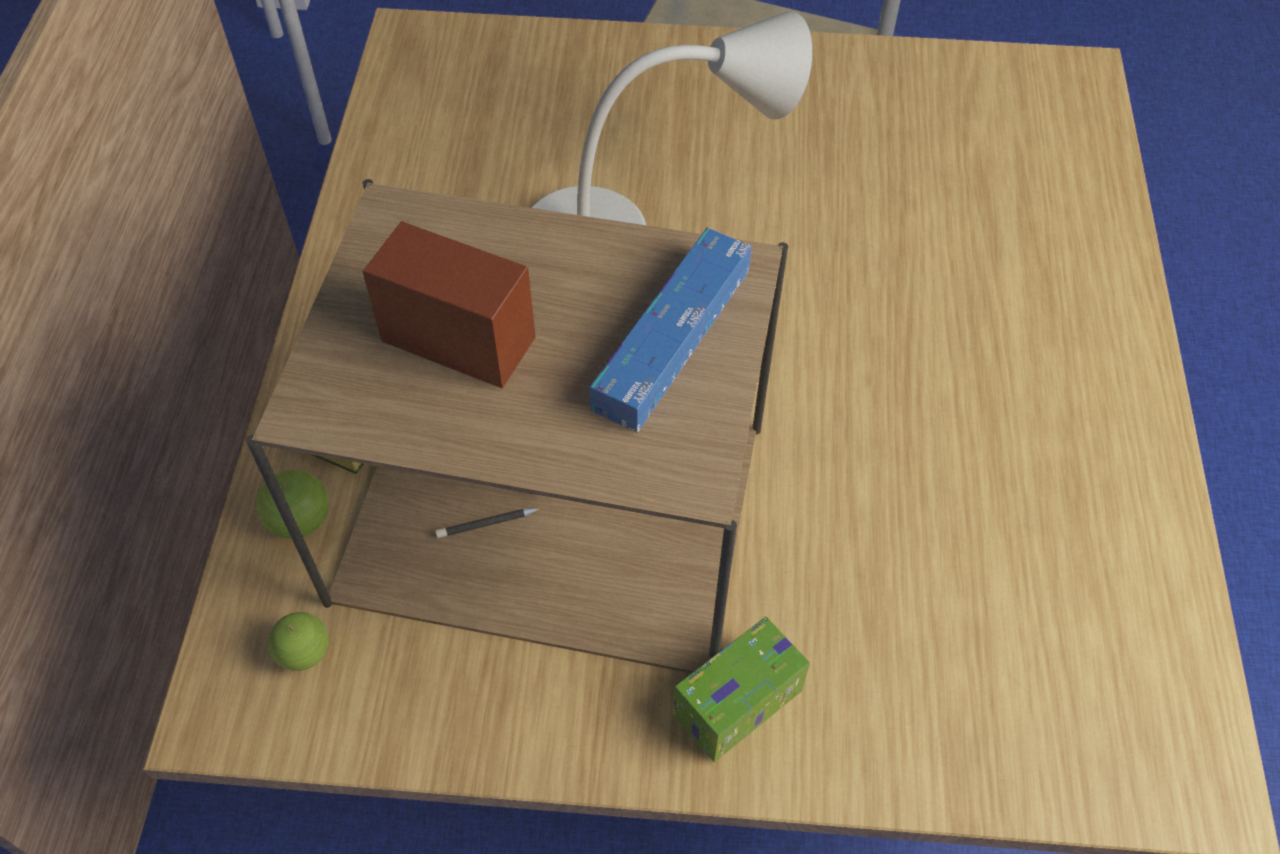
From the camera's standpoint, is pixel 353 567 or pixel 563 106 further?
pixel 563 106

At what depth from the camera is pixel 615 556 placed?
1.373 meters

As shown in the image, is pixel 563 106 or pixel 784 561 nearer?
pixel 784 561

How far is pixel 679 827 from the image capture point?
6.165 feet

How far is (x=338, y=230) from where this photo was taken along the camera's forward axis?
5.409 ft

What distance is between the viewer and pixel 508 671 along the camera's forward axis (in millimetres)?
1306

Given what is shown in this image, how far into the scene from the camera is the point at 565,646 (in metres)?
1.314

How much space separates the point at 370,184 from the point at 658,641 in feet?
1.813

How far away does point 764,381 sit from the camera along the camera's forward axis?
138.3cm

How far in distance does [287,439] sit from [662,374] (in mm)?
328

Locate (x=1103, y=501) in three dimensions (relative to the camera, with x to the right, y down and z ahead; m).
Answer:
(0.525, 0.084, 1.422)

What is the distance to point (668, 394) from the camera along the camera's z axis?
1.110 m

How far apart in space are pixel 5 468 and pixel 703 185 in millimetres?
930

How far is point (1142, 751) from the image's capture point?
126.0 centimetres

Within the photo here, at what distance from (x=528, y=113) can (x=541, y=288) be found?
0.676 m

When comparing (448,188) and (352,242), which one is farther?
(448,188)

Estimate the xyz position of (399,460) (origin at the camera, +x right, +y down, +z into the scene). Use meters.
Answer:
(-0.205, 0.029, 1.071)
